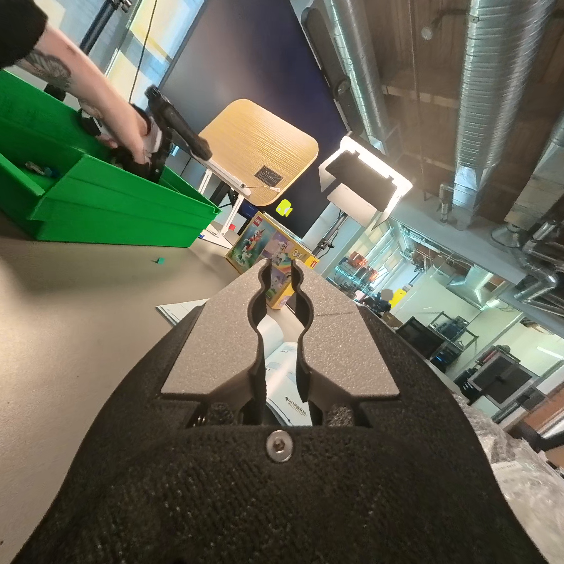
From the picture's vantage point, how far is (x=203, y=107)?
1335 millimetres

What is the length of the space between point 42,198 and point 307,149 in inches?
22.22

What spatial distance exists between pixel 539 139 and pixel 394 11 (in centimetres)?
213.2

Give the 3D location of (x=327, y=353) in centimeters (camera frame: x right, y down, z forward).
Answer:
(1.5, 2.3, 7.6)

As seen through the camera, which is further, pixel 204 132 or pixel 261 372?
pixel 204 132

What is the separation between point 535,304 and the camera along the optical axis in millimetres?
4258

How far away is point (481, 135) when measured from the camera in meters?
2.31

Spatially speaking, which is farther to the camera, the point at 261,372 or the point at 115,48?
the point at 115,48

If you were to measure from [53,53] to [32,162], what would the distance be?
150 millimetres

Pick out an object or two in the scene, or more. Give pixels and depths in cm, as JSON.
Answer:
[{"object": "green bin", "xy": [122, 210], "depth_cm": 28.2}, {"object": "lego box", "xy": [268, 244], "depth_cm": 53.7}, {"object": "grey table", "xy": [76, 320], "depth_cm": 19.0}, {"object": "instruction booklet", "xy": [280, 351], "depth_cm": 34.8}]

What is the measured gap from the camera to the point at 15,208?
8.83 inches

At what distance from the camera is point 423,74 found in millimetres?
2854

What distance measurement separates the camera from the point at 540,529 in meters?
0.28

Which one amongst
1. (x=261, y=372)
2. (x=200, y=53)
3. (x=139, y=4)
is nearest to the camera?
(x=261, y=372)

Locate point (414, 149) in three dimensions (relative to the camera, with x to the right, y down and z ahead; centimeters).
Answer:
(211.5, -211.5, 379.0)

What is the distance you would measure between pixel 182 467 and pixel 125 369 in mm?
172

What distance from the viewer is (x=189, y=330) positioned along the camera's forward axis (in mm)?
85

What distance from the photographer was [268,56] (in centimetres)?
136.2
